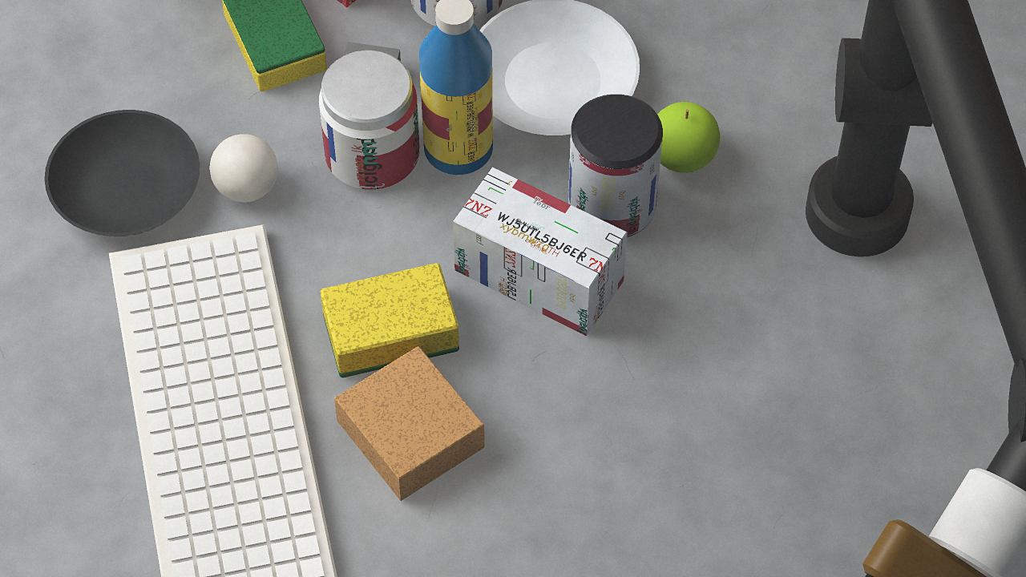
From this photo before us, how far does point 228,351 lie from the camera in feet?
6.215

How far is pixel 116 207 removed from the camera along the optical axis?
6.510 ft

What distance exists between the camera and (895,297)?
6.374ft

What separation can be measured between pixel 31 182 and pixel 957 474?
80.5cm

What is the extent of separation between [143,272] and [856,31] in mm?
661

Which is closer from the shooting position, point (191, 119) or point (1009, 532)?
point (1009, 532)

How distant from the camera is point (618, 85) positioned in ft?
6.700

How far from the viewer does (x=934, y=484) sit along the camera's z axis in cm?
185.1

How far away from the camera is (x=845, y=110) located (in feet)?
5.942

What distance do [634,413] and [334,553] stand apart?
264mm

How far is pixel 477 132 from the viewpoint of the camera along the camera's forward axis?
77.39 inches

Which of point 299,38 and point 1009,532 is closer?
point 1009,532

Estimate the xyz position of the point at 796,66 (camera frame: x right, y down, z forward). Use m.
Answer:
(0.248, -0.195, 2.071)

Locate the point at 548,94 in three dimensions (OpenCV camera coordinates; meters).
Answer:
(0.031, -0.168, 2.049)

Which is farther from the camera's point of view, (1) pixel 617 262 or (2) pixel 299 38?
(2) pixel 299 38

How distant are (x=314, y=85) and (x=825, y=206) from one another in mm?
457

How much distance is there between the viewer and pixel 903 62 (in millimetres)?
1770
